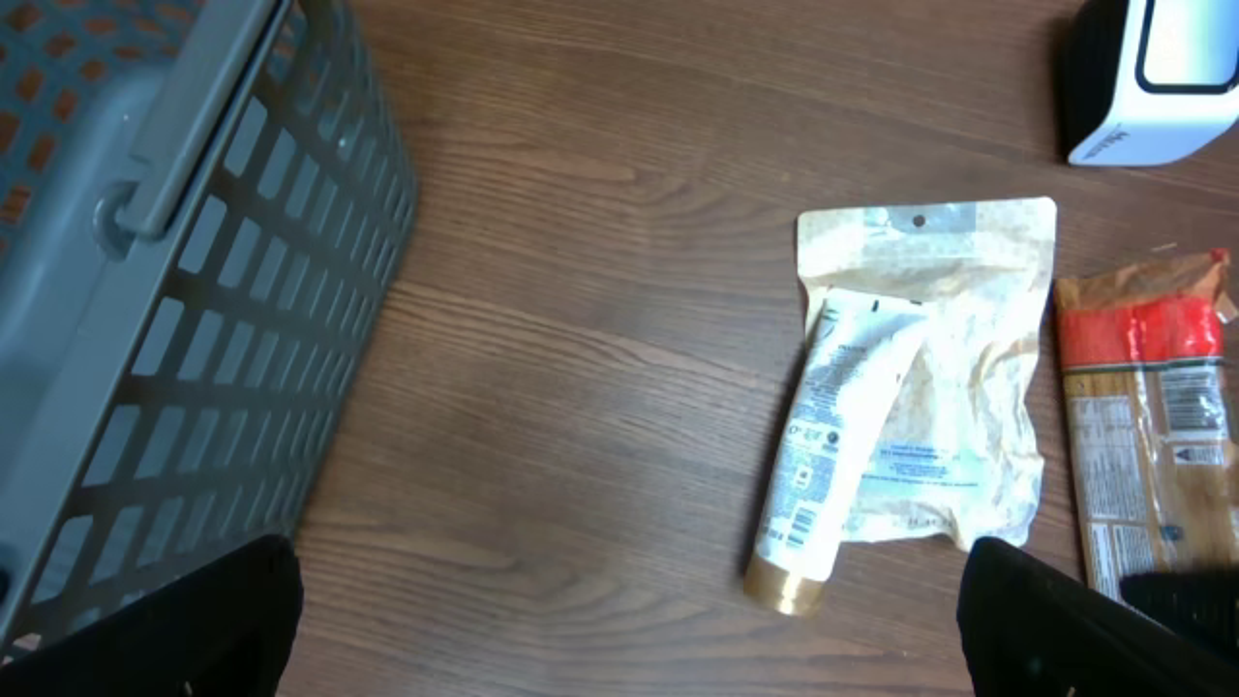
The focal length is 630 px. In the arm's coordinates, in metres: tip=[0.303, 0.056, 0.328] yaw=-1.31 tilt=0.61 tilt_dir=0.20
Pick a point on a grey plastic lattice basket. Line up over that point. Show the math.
Grey plastic lattice basket: at (208, 184)
Spot straight below the gripper: (597, 476)
Error right in the image ≈ -0.123 m
Error up in the image ≈ 0.097 m
Image right, in the arm's axes = (cos(yaw), sin(yaw)) = (cos(-1.31), sin(-1.31)) = (0.258, -0.966)
Image up, in the arm's axes = (-sin(yaw), cos(yaw)) = (0.966, 0.258)
Move = error right × image right + error up × image up = -0.123 × (0.258, -0.966) + 0.097 × (0.966, 0.258) = (0.062, 0.144) m
Target = tip + move = (0.303, 0.056) + (0.062, 0.144) = (0.365, 0.200) m
Distance to move = √(0.062² + 0.144²) = 0.157 m
Lined up already (within 0.02 m)? 0.157 ≥ 0.02, so no
